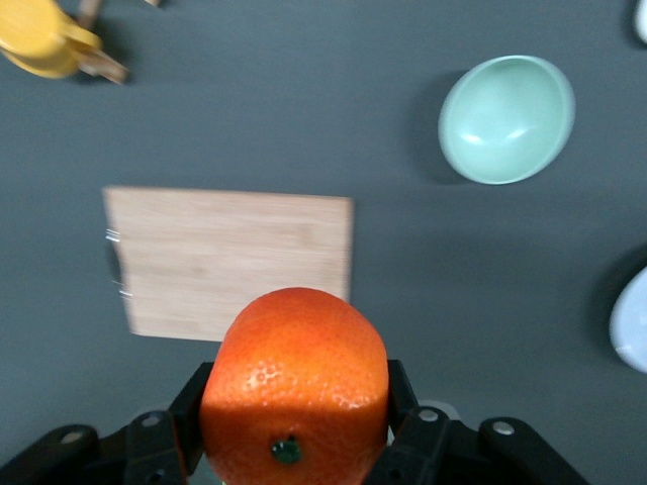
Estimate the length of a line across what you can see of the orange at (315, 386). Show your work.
Real span ≈ 5.7 cm
Opposite edges: (206, 386), (387, 386)
Span in the image = 387 − 206 = 181 px
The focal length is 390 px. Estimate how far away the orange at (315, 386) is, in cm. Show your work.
Depth = focal length × real span ÷ span in the image = 390 × 5.7 ÷ 181 = 12.3 cm
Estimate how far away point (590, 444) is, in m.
0.654
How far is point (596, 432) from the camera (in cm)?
64.4
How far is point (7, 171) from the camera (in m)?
0.541
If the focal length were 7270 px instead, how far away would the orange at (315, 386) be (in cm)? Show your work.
Depth = focal length × real span ÷ span in the image = 7270 × 5.7 ÷ 181 = 228.9 cm
